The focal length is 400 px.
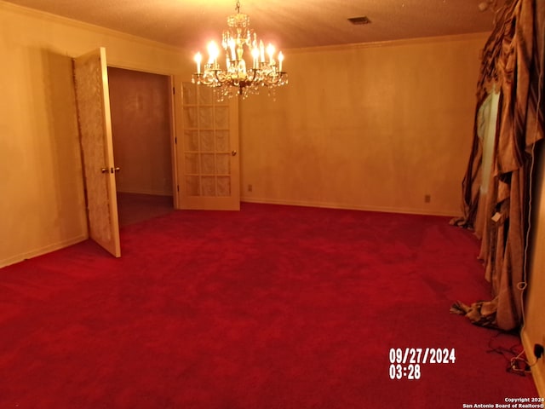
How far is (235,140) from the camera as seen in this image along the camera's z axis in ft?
20.3

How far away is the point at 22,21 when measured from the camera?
3932 mm

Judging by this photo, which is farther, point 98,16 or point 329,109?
point 329,109

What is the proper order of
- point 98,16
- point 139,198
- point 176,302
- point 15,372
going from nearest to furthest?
point 15,372
point 176,302
point 98,16
point 139,198

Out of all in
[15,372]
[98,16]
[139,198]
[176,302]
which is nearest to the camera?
[15,372]

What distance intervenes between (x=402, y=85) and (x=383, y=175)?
1337mm

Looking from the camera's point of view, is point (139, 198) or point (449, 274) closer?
point (449, 274)

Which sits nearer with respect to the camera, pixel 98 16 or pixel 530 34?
pixel 530 34

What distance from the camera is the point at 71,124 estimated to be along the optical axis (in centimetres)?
454

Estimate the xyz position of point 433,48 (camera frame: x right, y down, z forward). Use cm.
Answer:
(222, -215, 554)

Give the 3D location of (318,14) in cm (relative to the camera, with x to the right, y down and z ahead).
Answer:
(48, -201, 427)

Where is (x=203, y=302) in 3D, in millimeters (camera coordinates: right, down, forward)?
(-538, 765, 3156)

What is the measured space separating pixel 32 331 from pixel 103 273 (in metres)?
1.06

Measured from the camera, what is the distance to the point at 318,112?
6.33 metres

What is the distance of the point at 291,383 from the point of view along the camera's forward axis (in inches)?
86.8

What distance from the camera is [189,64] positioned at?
632 centimetres

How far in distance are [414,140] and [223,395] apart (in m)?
4.86

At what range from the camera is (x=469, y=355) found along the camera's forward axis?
245 cm

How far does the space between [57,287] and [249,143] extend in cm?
408

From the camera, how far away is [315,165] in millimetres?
6512

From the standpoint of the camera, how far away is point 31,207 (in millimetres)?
4195

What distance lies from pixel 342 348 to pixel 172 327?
116 cm

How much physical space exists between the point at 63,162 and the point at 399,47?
466cm
